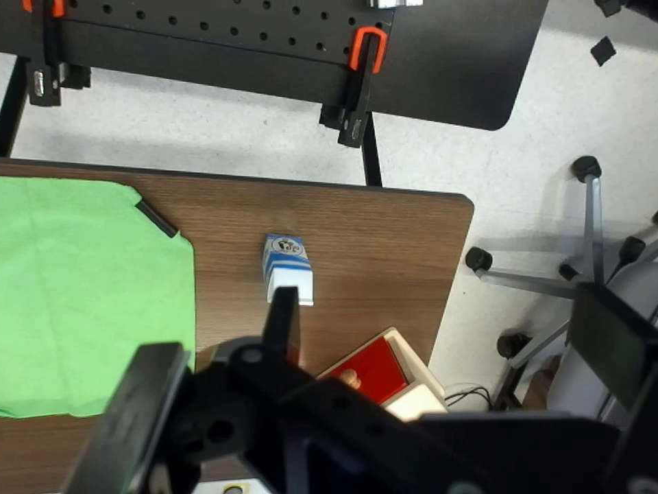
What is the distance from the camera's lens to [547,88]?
1272 millimetres

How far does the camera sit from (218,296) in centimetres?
56.9

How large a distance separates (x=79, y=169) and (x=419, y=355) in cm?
45.2

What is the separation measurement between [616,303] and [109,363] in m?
0.560

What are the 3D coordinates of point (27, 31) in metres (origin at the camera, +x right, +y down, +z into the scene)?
(-0.244, -0.176, 0.423)

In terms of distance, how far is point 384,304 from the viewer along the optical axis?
0.615 metres

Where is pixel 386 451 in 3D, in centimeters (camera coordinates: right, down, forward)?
(0.9, 3.2, 7.7)

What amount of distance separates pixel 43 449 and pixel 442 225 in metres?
0.543

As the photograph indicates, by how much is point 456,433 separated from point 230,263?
0.482 metres

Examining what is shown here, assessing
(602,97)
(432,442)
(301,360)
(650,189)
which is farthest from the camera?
(650,189)

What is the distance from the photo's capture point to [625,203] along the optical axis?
1489 millimetres

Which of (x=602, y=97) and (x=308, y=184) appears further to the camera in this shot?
(x=602, y=97)

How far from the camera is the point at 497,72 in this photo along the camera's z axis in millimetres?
501

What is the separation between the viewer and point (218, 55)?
17.80 inches

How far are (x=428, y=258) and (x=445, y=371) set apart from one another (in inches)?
47.61

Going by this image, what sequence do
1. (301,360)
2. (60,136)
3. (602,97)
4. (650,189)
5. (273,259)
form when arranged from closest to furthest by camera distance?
(273,259) < (301,360) < (60,136) < (602,97) < (650,189)

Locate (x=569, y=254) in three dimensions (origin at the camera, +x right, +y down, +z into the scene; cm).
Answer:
(75.4, 2.5, 154.4)

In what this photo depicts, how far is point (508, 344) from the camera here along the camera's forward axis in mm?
1660

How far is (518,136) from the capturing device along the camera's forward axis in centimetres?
132.5

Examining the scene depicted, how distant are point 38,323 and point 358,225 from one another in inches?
13.82

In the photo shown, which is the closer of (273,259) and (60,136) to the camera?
(273,259)

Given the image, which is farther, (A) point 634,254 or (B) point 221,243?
(A) point 634,254

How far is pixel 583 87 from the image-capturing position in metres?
1.289
